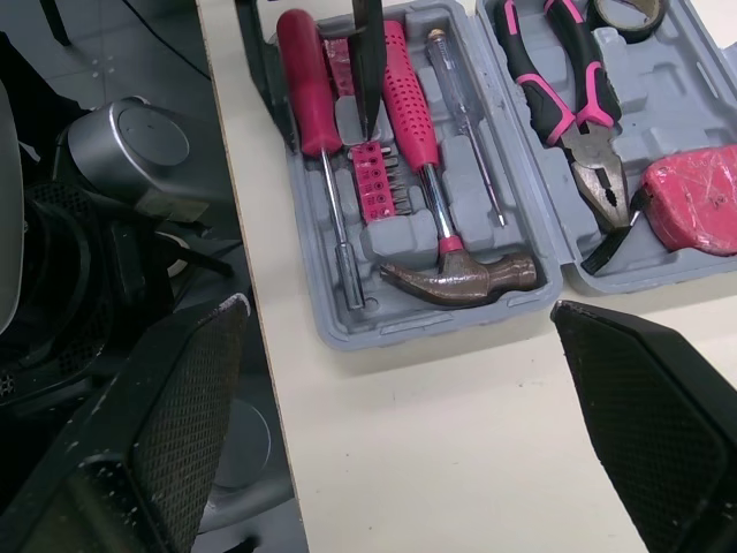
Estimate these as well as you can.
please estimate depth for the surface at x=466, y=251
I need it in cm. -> 21.7 cm
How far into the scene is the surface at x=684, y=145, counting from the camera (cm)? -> 22.7 cm
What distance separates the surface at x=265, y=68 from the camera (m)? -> 0.213 m
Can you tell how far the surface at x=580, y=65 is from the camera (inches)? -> 9.8 in
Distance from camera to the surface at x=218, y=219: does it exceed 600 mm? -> nope
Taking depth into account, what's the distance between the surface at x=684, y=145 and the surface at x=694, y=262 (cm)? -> 6.3 cm
